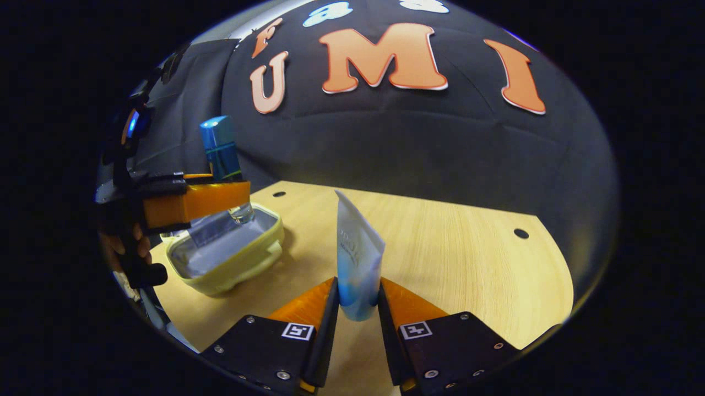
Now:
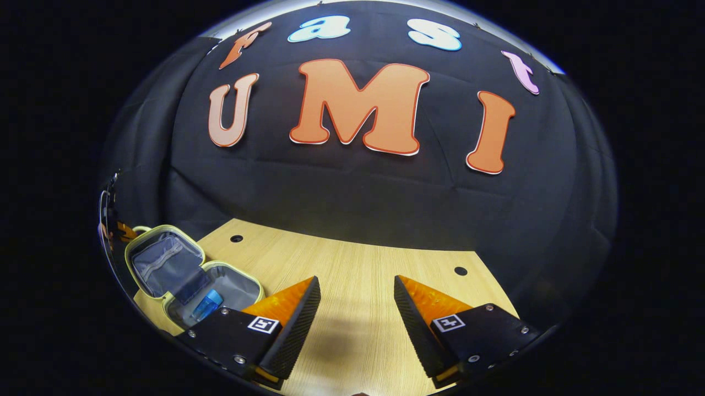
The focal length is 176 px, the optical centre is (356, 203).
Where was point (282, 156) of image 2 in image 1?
[318, 108]
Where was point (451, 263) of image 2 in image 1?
[510, 224]
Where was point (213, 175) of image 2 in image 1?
[260, 141]
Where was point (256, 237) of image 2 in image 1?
[299, 192]
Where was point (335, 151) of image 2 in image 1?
[366, 95]
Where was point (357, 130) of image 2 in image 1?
[382, 73]
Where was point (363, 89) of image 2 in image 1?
[378, 43]
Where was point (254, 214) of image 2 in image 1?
[299, 172]
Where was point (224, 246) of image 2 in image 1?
[265, 200]
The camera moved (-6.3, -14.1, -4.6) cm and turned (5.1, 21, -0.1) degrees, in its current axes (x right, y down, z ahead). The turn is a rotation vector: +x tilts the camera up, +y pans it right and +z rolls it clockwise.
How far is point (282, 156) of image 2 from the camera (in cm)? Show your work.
Same point in image 1: (318, 108)
Lens distortion: too large to triangulate
Depth by eye ≈ 48.0 cm
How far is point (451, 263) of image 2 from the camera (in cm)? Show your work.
Same point in image 1: (510, 224)
Lens distortion: too large to triangulate
Depth by eye ≈ 55.2 cm
